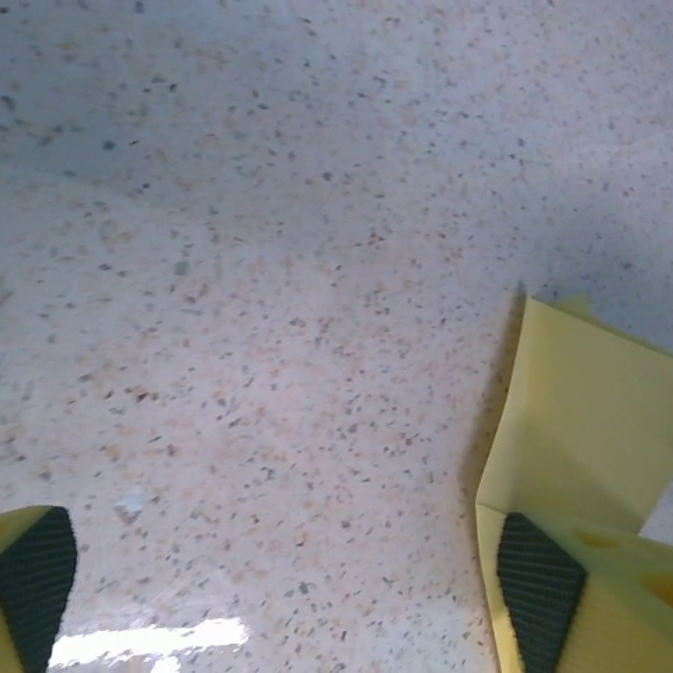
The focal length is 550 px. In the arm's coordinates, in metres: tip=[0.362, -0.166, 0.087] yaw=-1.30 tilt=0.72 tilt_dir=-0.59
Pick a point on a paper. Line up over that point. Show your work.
Paper: at (604, 417)
Going straight down, the gripper lands at: (139, 447)
Error right in the picture ≈ 0.212 m
Error up in the picture ≈ -0.008 m (measured parallel to the ground, though from here the point appears above the landing spot)
Picture right, in the arm's axes = (cos(yaw), sin(yaw)) = (cos(-1.30), sin(-1.30)) = (0.267, -0.964)
Picture up, in the arm's axes = (-sin(yaw), cos(yaw)) = (0.964, 0.267)
Move = error right × picture right + error up × picture up = 0.212 × (0.267, -0.964) + (-0.008) × (0.964, 0.267) = (0.049, -0.207) m
Goal = tip + move = (0.362, -0.166) + (0.049, -0.207) = (0.411, -0.373) m
Length of the move = √(0.049² + (-0.207)²) = 0.213 m
Lined up already (within 0.02 m)? 0.213 ≥ 0.02, so no
